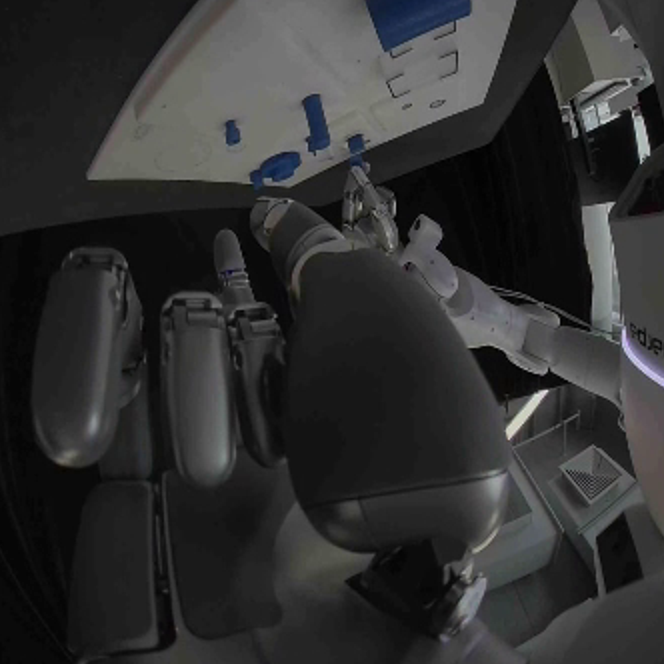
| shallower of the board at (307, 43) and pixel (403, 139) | The board at (307, 43). |
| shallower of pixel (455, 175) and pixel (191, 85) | Pixel (191, 85). |
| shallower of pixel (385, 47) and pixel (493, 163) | Pixel (385, 47). |
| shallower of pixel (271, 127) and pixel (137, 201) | Pixel (271, 127). |
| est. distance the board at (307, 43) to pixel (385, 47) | 2.2in. |
